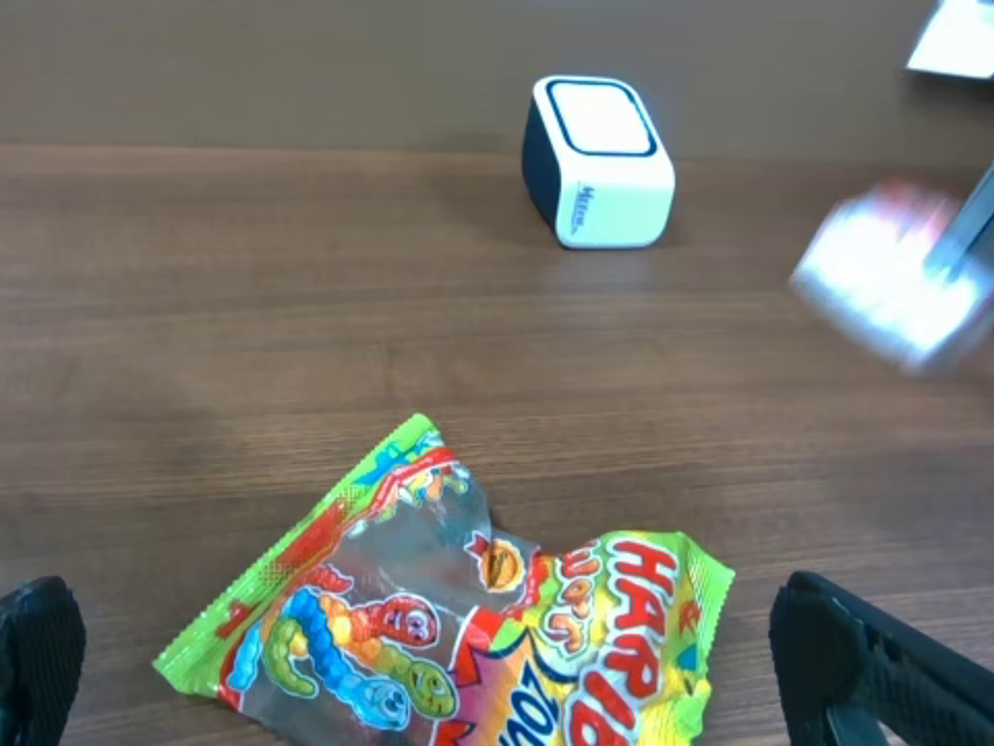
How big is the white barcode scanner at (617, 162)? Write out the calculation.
Real size ~ 11.1 cm
Edge pixels: (522, 162), (669, 162)
Apparent size = 669 - 522 = 147 px
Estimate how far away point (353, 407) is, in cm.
34.4
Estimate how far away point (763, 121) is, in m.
0.65
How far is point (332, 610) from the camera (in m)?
0.21
